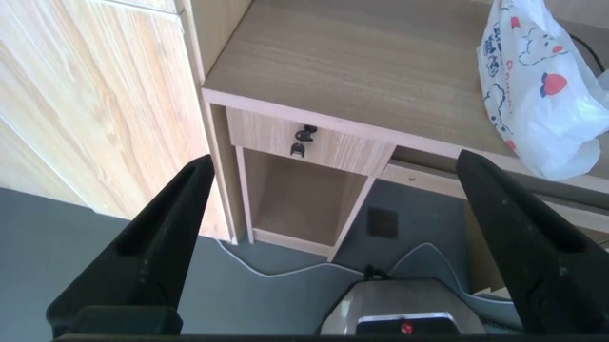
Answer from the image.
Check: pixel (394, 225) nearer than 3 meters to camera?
yes
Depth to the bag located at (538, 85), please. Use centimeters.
~40.3 centimeters
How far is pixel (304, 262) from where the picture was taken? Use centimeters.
~115.5 centimeters
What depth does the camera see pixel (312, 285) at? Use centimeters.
~111.0 centimeters
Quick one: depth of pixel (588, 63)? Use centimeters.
~60.4 centimeters
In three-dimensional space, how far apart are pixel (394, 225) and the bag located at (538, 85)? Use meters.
~0.861 meters
